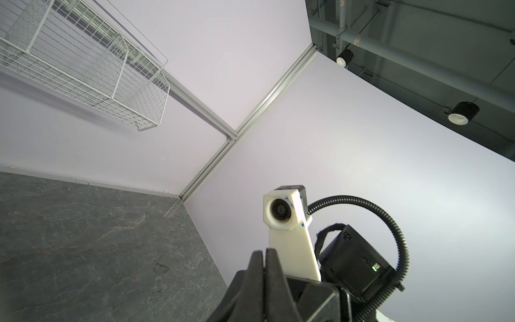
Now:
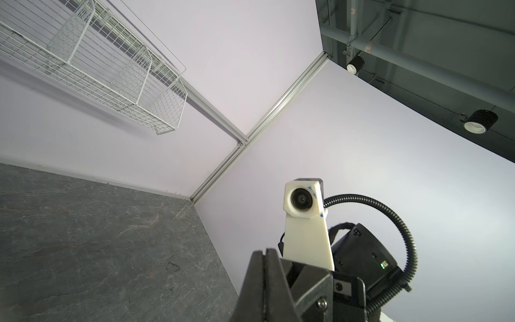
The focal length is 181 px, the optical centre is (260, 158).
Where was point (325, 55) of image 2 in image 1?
[314, 48]
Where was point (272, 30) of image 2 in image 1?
[260, 20]
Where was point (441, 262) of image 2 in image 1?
[427, 250]
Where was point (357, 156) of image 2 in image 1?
[347, 149]
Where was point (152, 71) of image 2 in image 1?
[130, 62]
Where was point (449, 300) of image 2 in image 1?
[434, 286]
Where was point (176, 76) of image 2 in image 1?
[157, 69]
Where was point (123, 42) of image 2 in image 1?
[95, 31]
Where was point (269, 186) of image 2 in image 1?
[259, 181]
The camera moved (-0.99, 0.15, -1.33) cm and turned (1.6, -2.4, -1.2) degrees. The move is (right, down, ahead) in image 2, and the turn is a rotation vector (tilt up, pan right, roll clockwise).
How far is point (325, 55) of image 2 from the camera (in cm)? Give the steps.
Same point in image 1: (314, 48)
Lens distortion: small, but non-square pixels can throw off triangulation
Depth ≈ 88.5 cm
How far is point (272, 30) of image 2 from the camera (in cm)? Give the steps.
Same point in image 1: (260, 20)
Lens distortion: small, but non-square pixels can throw off triangulation
Depth ≈ 64.4 cm
